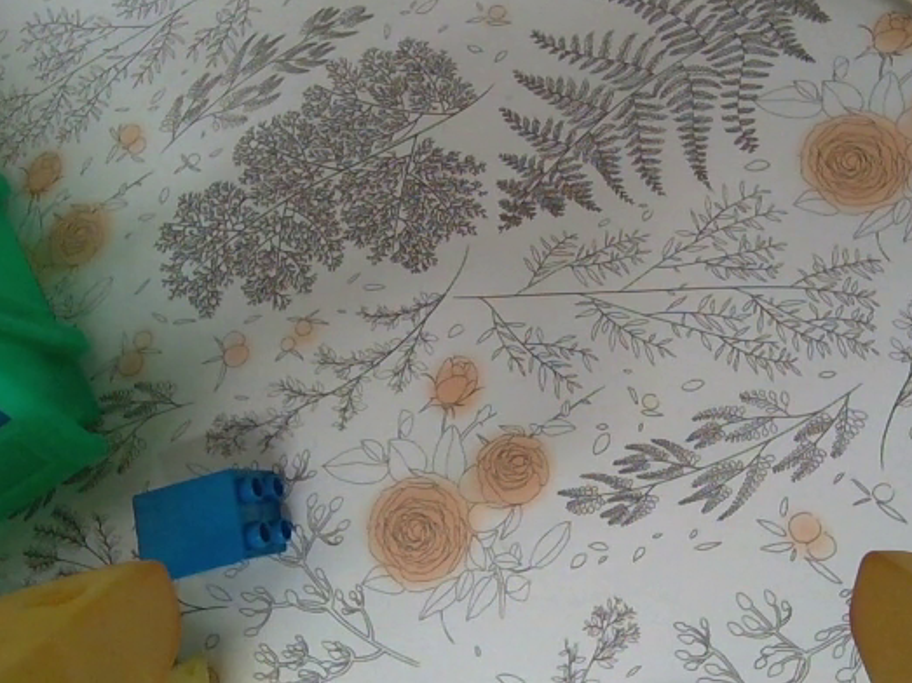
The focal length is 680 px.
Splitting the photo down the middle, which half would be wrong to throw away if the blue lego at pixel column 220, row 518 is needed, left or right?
left
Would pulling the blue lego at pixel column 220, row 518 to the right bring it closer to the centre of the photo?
yes
